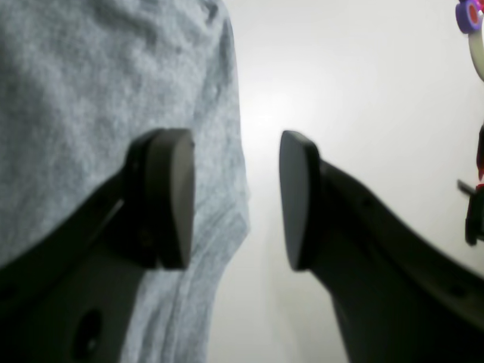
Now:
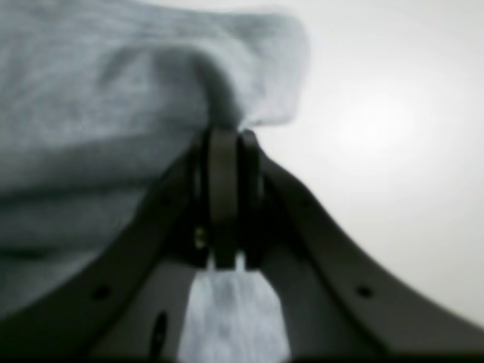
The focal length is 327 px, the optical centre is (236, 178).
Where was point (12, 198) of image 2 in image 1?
out of view
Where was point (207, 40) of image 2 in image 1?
out of view
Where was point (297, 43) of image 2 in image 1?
out of view
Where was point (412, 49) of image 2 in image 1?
out of view
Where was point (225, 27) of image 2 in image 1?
out of view
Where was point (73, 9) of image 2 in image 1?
out of view
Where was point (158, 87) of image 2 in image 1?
out of view
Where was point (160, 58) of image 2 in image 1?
out of view
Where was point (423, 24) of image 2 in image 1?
out of view
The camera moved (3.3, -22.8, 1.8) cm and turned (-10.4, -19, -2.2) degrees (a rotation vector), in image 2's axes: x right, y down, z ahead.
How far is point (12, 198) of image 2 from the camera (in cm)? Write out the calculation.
In image 1: out of view, so can't triangulate
Depth ≈ 13.4 cm
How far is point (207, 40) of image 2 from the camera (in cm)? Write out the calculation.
In image 1: out of view, so can't triangulate
Depth ≈ 14.4 cm
